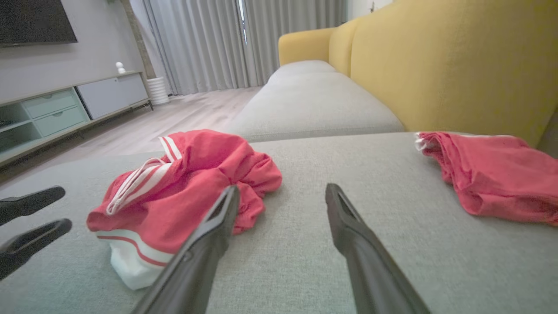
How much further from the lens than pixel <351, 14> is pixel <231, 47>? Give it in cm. 72.3
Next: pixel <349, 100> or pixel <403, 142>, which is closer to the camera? pixel <403, 142>
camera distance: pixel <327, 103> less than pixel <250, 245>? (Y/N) N
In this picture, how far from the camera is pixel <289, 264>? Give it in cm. 19.0
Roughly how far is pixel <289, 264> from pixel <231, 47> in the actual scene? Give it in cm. 378.2
